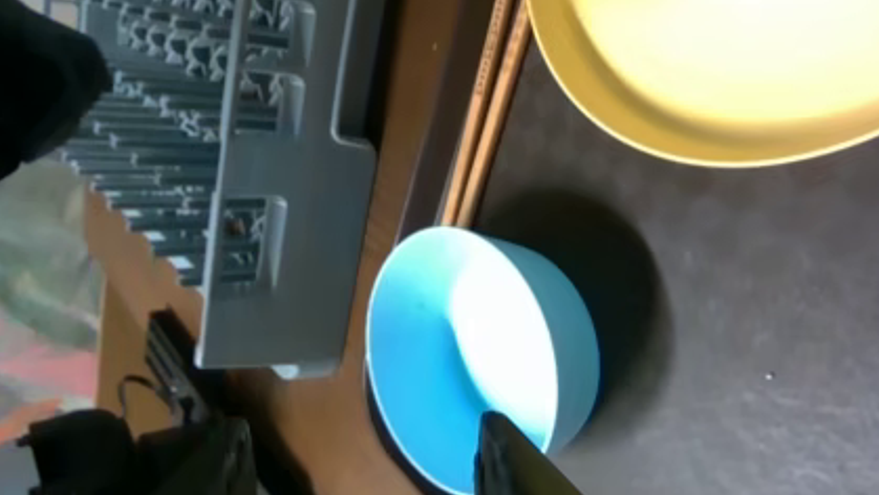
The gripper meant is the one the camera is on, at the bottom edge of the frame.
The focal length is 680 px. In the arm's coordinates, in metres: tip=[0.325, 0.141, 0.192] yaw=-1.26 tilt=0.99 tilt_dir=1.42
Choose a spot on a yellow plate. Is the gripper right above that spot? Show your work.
Yellow plate: at (756, 38)
Going straight down, the gripper lands at: (866, 318)
Offset right in the picture ≈ -0.035 m
Offset up in the picture ≈ 0.094 m
Picture right, in the arm's axes = (cos(yaw), sin(yaw)) = (cos(-1.26), sin(-1.26)) = (0.306, -0.952)
Picture up, in the arm's axes = (-sin(yaw), cos(yaw)) = (0.952, 0.306)
Move = offset right * picture right + offset up * picture up = -0.035 * (0.306, -0.952) + 0.094 * (0.952, 0.306) = (0.079, 0.062) m
Goal = tip + move = (0.325, 0.141) + (0.079, 0.062) = (0.404, 0.203) m
Distance to move = sqrt(0.079^2 + 0.062^2) = 0.100 m
Lined up (within 0.02 m)? 0.100 >= 0.02, so no
